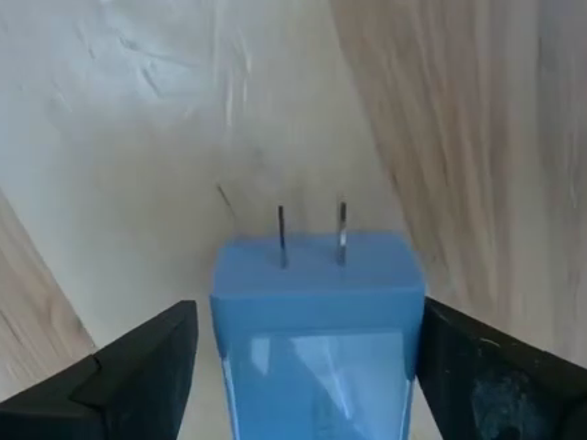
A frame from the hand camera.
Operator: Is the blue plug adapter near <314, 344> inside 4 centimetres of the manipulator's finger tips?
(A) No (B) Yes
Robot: (B)
